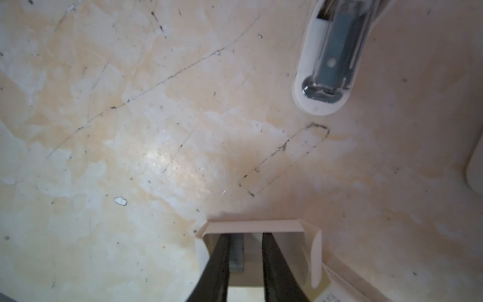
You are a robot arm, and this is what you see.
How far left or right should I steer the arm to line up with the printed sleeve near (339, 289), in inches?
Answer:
About 2.0 inches right, I think.
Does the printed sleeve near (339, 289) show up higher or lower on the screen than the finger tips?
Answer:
In the picture, the printed sleeve near (339, 289) appears lower than the finger tips.
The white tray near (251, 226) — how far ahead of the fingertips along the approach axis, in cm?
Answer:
The white tray near (251, 226): 0.6 centimeters.
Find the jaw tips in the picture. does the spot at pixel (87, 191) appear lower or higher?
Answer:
In the picture, the spot at pixel (87, 191) appears higher than the jaw tips.
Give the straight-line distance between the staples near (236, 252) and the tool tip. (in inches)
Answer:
Roughly 0.2 inches.
